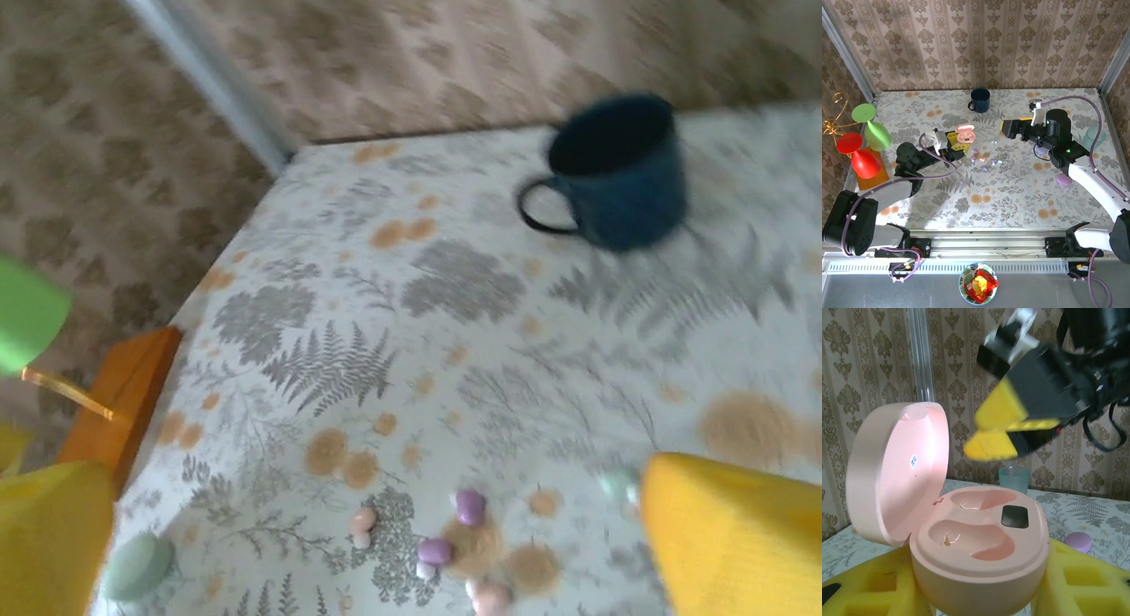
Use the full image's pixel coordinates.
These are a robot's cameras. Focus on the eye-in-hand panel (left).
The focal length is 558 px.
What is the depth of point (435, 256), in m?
0.533
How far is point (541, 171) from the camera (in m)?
0.529
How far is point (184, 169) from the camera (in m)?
0.802
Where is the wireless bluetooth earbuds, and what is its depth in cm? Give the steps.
Pixel: (470, 506)
Edge pixels: (470, 488), (470, 526)
Span in the image = 526 - 488 = 38 px
True span ≈ 2.3 cm
Distance = focal length × true span / span in the image = 558 × 2.3 / 38 = 33.8 cm
